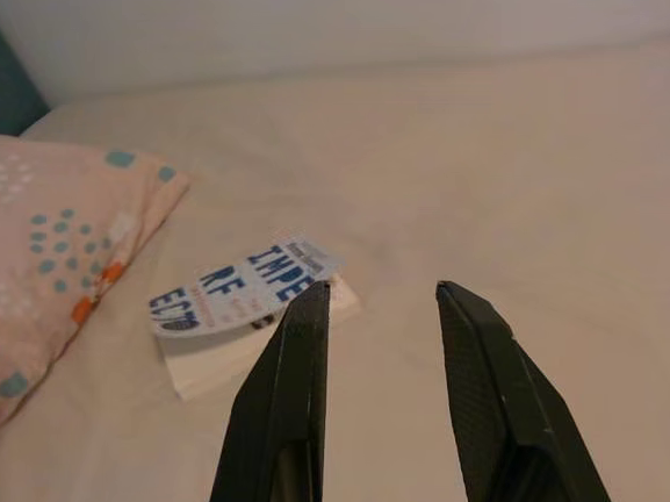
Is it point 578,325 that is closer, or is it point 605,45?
point 578,325

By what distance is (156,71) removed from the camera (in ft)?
2.943

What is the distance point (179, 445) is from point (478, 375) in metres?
0.387

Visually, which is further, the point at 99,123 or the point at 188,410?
the point at 99,123

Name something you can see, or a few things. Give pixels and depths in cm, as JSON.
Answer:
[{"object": "book", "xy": [240, 305], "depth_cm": 48.0}]

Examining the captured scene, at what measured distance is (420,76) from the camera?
2.793 feet

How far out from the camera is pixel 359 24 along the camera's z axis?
0.835 m

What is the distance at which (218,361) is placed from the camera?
18.04 inches

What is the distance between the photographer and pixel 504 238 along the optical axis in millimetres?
536

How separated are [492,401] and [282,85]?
882 mm

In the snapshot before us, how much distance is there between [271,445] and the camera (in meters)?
0.067

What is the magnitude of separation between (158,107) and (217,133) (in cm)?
16.4

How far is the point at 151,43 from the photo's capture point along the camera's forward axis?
0.864 metres

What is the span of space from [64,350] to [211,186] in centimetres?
29.5

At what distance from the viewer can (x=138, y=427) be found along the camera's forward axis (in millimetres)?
423

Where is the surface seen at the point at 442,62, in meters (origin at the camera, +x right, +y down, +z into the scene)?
(0.203, -0.356, 0.871)

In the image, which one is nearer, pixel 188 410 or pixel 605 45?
pixel 188 410

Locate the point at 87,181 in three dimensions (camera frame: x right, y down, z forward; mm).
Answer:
(-306, -86, 581)
